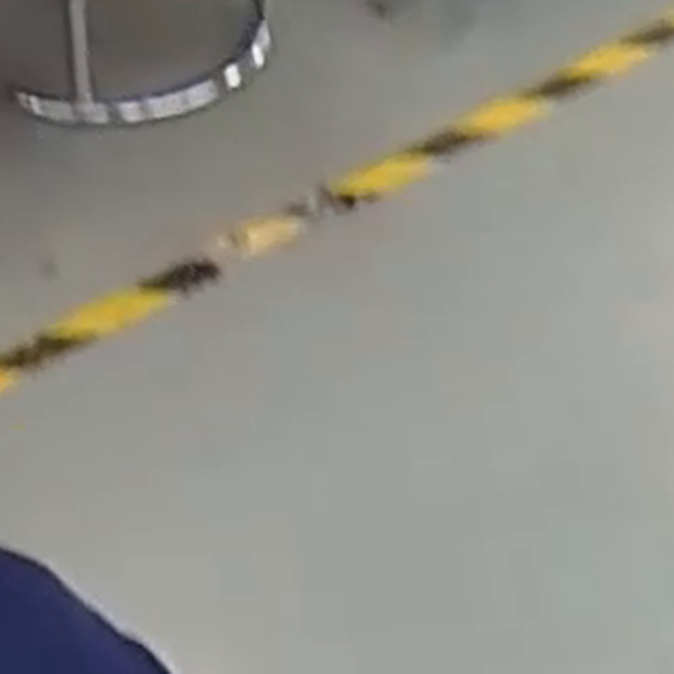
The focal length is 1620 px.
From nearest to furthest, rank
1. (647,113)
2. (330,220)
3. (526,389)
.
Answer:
(526,389), (330,220), (647,113)

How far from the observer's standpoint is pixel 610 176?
178.6cm

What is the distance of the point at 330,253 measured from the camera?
1.66 m

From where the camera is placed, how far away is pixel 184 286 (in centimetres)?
164.6

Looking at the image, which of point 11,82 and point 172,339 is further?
point 11,82

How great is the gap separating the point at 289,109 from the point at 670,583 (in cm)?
77.2

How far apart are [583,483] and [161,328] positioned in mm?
436

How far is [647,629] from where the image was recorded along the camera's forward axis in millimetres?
1376

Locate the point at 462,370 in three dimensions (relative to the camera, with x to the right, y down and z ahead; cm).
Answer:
(12.1, 3.2, 157.9)

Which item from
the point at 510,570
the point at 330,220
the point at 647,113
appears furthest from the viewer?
the point at 647,113

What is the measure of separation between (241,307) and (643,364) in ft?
1.31

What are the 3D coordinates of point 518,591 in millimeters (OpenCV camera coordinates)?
(149, 207, 1348)

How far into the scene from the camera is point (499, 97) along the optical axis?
1905 mm

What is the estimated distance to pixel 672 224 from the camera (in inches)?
68.92

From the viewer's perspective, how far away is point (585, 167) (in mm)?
1800

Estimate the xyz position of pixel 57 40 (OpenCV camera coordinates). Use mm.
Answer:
(-315, -333, 1815)

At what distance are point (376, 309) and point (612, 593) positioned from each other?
38.8cm

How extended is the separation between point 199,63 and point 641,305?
0.58 meters

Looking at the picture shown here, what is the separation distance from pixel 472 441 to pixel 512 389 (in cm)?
8.1

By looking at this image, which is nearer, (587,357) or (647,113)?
(587,357)

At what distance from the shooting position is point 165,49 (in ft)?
6.04

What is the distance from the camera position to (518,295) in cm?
165.5

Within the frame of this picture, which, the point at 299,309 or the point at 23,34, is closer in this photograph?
the point at 299,309
